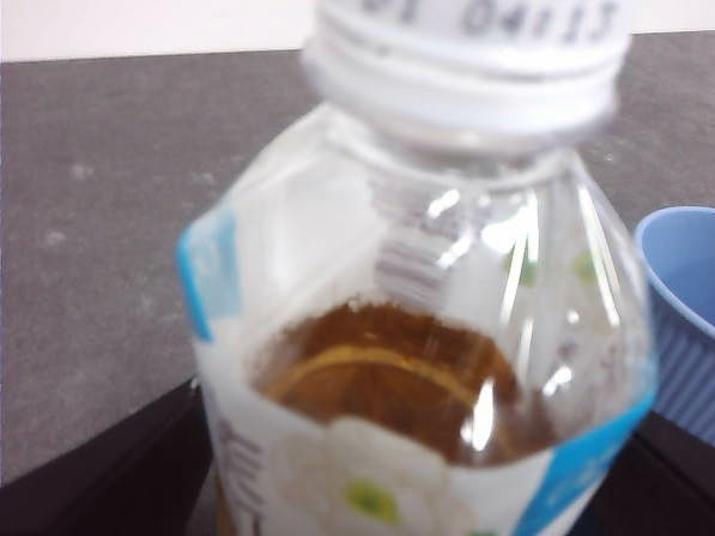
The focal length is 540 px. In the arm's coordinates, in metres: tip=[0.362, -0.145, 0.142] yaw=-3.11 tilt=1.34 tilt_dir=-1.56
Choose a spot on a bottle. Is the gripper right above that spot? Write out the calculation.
Bottle: pixel (461, 374)
Where the gripper would land: (390, 438)
Offset right in the picture ≈ 0.026 m
Offset up in the picture ≈ 0.044 m
Picture right, in the arm's axes = (cos(yaw), sin(yaw)) = (cos(-3.11), sin(-3.11)) = (-1.000, -0.032)
Picture up, in the arm's axes = (-sin(yaw), cos(yaw)) = (0.032, -1.000)
Move = offset right · picture right + offset up · picture up = 0.026 · (-1.000, -0.032) + 0.044 · (0.032, -1.000) = (-0.025, -0.045) m
Target = tip + move = (0.362, -0.145) + (-0.025, -0.045) = (0.337, -0.190) m
Distance to move = √((-0.025)² + (-0.045)²) = 0.051 m
Lined up (within 0.02 m)? 0.051 ≥ 0.02, so no
